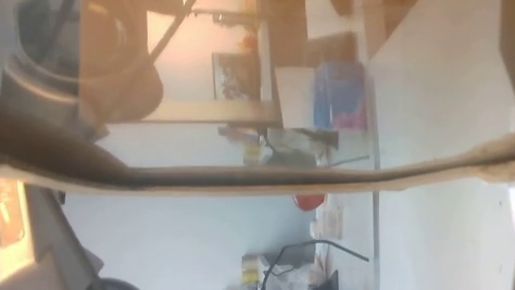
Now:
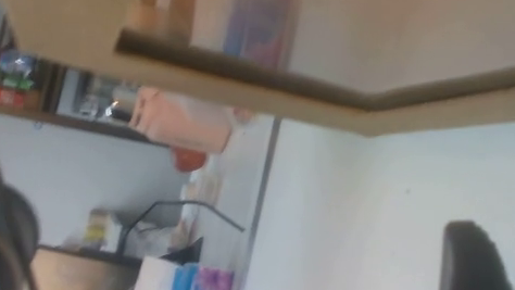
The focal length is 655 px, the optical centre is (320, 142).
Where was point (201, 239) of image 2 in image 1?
[336, 272]
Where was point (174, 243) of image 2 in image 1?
[313, 280]
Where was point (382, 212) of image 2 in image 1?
[482, 226]
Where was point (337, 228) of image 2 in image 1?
[446, 247]
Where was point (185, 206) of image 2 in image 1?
[316, 245]
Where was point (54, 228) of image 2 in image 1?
[213, 280]
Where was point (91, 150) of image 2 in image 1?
[230, 201]
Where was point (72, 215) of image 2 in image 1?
[226, 265]
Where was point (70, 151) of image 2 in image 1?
[211, 206]
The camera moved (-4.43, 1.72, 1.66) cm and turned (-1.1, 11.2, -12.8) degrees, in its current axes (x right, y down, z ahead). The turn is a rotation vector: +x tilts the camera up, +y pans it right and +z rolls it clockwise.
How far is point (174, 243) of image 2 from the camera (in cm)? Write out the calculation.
In image 1: (313, 280)
Lens distortion: small
Corrected for the turn = (313, 280) rotated by (1.1, -11.2, 12.8) degrees = (154, 251)
Disparity in x = 154 - 174 = -20 px
Pixels from centre = 154 - 320 = -166 px
Depth = (focal length * move right - pixels from centre * move ahead) / disparity = (655 * (-4.43) - (-166) * 1.66) / (-20) = (-2901.65 - (-275.56)) / (-20) = -2626.09 / (-20) = 131.3 cm
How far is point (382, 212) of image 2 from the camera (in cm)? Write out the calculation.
In image 1: (482, 226)
Lens distortion: small
Corrected for the turn = (482, 226) rotated by (1.1, -11.2, 12.8) degrees = (331, 230)
Disparity in x = 331 - 382 = -51 px
Pixels from centre = 331 - 320 = 11 px
Depth = (focal length * move right - pixels from centre * move ahead) / disparity = (655 * (-4.43) - 11 * 1.66) / (-51) = (-2901.65 - 18.26) / (-51) = -2919.91 / (-51) = 57.3 cm
